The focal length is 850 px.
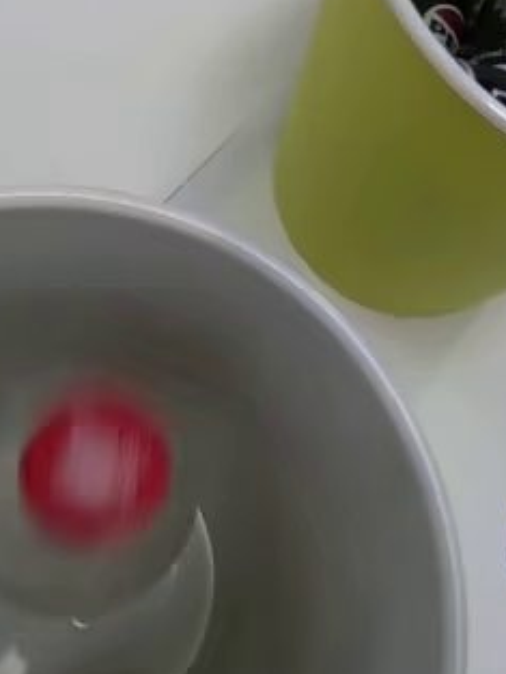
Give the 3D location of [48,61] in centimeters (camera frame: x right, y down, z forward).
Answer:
(-11.6, -15.6, 46.6)

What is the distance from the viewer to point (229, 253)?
0.750ft

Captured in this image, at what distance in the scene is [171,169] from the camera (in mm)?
466

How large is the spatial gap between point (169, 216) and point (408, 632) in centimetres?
12.7

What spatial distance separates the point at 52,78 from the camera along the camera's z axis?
46.4cm

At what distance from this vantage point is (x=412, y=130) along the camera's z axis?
291 millimetres

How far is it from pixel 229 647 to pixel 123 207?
21.3 cm

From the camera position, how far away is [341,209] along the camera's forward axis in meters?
0.39

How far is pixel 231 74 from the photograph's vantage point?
0.49 m

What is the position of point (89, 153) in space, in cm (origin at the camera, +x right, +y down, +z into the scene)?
(-9.0, -10.1, 45.8)

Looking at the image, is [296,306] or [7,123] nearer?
[296,306]

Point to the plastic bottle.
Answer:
(69,550)

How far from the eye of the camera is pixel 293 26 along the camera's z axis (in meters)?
0.51

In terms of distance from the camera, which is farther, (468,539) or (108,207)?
(468,539)

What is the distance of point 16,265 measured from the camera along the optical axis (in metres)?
0.25

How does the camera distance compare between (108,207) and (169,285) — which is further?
(169,285)

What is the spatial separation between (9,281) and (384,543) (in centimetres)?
13.5

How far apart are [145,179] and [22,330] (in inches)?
7.49
